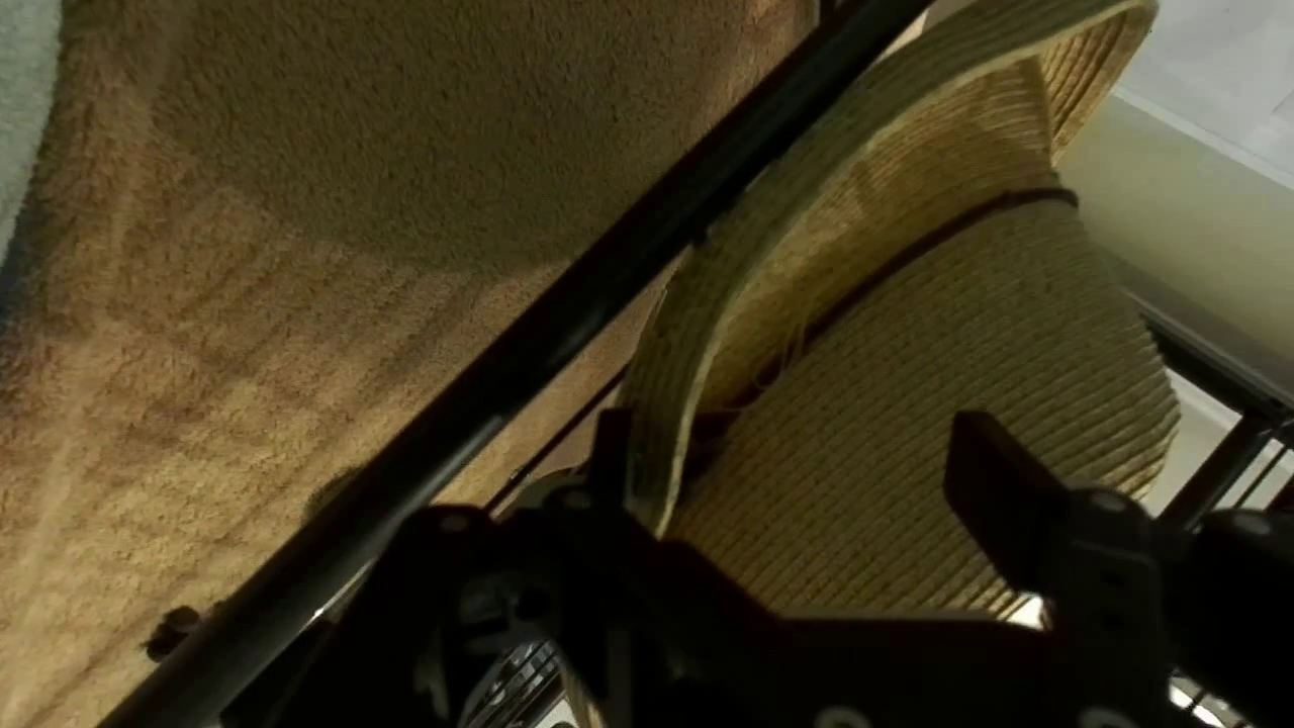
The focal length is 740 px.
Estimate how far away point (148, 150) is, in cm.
19.9
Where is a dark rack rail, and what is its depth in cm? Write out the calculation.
Location: (504, 370)
Edges: (494, 342), (541, 389)
Span in the image = √((541 − 494)² + (389 − 342)²) = 66 px
Actual span ≈ 1.3 cm
Depth = focal length × actual span ÷ span in the image = 740 × 1.3 ÷ 66 = 14.6 cm
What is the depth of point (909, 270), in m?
0.207
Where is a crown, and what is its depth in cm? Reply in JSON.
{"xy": [931, 403], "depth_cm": 19.9}
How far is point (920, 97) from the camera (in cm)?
14.3
